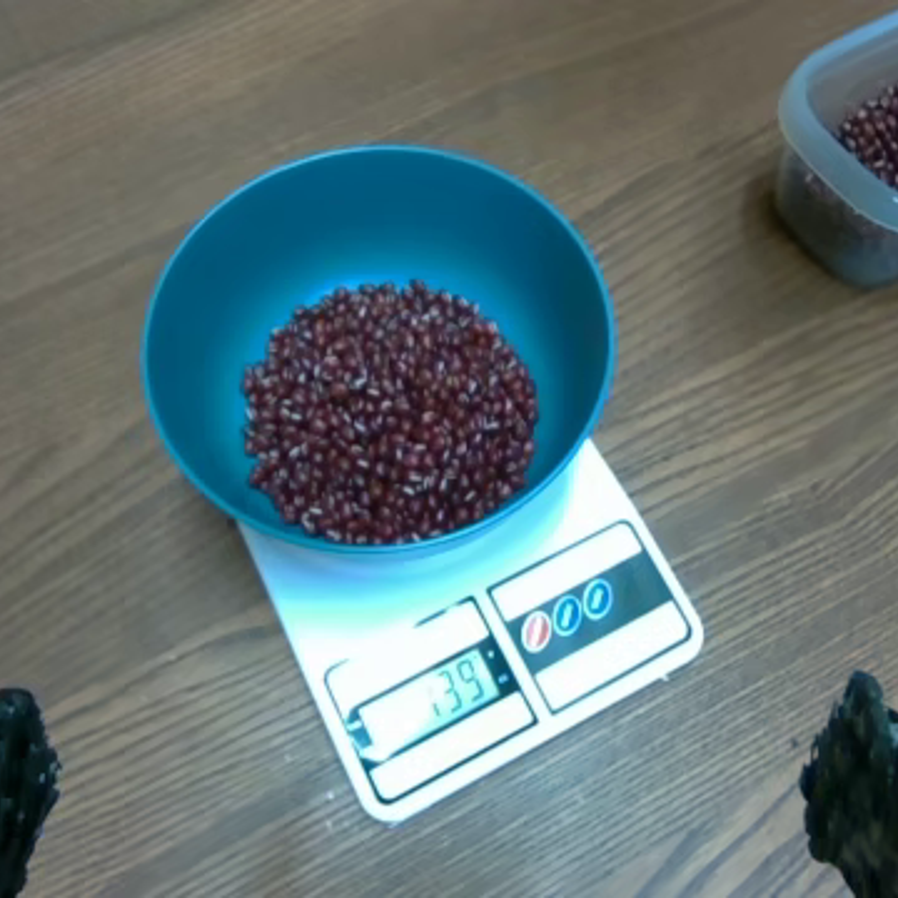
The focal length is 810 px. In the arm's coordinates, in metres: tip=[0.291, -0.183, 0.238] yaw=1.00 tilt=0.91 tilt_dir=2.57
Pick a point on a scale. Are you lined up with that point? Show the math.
Scale: pixel (475, 644)
Where the gripper would land, going straight down: (440, 814)
Error right in the picture ≈ 0.013 m
Error up in the picture ≈ 0.063 m
Picture right, in the arm's axes = (cos(yaw), sin(yaw)) = (cos(1.00), sin(1.00)) = (0.540, 0.841)
Picture up, in the arm's axes = (-sin(yaw), cos(yaw)) = (-0.841, 0.540)
Move = error right * picture right + error up * picture up = 0.013 * (0.540, 0.841) + 0.063 * (-0.841, 0.540) = (-0.046, 0.045) m
Goal = tip + move = (0.291, -0.183) + (-0.046, 0.045) = (0.245, -0.138) m
Length of the move = sqrt((-0.046)^2 + 0.045^2) = 0.064 m
Lined up (within 0.02 m)? 0.064 >= 0.02, so no
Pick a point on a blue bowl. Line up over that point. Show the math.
Blue bowl: pixel (370, 213)
Where the gripper would land, going straight down: (440, 814)
Error right in the picture ≈ -0.033 m
Error up in the picture ≈ 0.232 m
Picture right, in the arm's axes = (cos(yaw), sin(yaw)) = (cos(1.00), sin(1.00)) = (0.540, 0.841)
Picture up, in the arm's axes = (-sin(yaw), cos(yaw)) = (-0.841, 0.540)
Move = error right * picture right + error up * picture up = -0.033 * (0.540, 0.841) + 0.232 * (-0.841, 0.540) = (-0.213, 0.098) m
Goal = tip + move = (0.291, -0.183) + (-0.213, 0.098) = (0.078, -0.085) m
Length of the move = sqrt((-0.213)^2 + 0.098^2) = 0.234 m
Lined up already (within 0.02 m)? 0.234 >= 0.02, so no
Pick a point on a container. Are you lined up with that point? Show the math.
Container: pixel (869, 228)
Where the gripper would land, going straight down: (440, 814)
Error right in the picture ≈ 0.195 m
Error up in the picture ≈ 0.246 m
Picture right, in the arm's axes = (cos(yaw), sin(yaw)) = (cos(1.00), sin(1.00)) = (0.540, 0.841)
Picture up, in the arm's axes = (-sin(yaw), cos(yaw)) = (-0.841, 0.540)
Move = error right * picture right + error up * picture up = 0.195 * (0.540, 0.841) + 0.246 * (-0.841, 0.540) = (-0.102, 0.297) m
Goal = tip + move = (0.291, -0.183) + (-0.102, 0.297) = (0.189, 0.114) m
Length of the move = sqrt((-0.102)^2 + 0.297^2) = 0.314 m
Lined up (within 0.02 m)? 0.314 >= 0.02, so no
